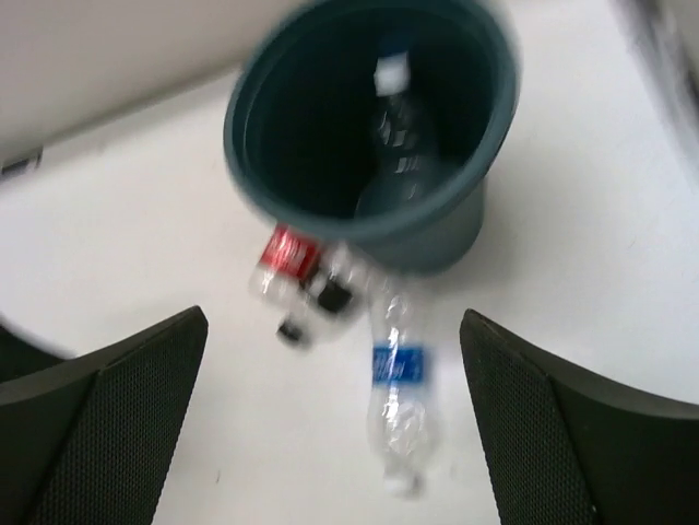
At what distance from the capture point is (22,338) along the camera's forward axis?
0.387 m

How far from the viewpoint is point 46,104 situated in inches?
29.18

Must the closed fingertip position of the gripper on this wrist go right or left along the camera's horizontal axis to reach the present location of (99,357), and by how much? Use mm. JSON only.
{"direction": "left", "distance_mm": 51}

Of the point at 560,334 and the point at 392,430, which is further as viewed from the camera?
the point at 392,430

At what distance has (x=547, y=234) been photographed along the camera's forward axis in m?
0.484

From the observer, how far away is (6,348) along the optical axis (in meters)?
0.372

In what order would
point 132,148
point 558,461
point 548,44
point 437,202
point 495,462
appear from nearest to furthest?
point 558,461 → point 495,462 → point 437,202 → point 548,44 → point 132,148

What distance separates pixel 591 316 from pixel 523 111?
263mm

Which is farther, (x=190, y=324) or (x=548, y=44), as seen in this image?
(x=548, y=44)

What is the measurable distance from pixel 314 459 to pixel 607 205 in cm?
44.5

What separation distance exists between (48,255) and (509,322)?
76.7cm

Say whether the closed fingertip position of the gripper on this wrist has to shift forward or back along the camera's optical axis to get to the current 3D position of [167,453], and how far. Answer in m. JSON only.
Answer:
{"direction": "back", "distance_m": 0.029}

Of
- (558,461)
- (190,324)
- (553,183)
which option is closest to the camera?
(558,461)

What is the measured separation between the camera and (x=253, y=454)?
53.2 centimetres

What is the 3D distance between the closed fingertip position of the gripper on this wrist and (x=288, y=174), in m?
0.296

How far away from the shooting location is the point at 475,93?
14.61 inches

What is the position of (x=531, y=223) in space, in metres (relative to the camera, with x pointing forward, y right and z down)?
(0.493, 0.210, -0.053)

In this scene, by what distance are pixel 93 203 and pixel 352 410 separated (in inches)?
23.01

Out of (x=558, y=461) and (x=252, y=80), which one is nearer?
(x=558, y=461)

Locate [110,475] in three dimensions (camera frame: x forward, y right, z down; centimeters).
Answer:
(9.1, -5.2, 4.4)

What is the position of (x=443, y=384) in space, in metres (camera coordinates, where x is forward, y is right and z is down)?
(0.480, 0.106, 0.129)

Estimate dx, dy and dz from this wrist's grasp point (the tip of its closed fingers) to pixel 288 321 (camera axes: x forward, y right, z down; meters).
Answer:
(0.383, -0.069, 0.048)

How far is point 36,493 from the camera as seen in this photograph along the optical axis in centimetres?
7.0

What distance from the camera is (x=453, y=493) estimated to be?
1.475 ft

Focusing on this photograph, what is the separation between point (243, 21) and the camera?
0.640 meters

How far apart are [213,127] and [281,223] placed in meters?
0.454

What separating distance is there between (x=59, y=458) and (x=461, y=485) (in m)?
0.454
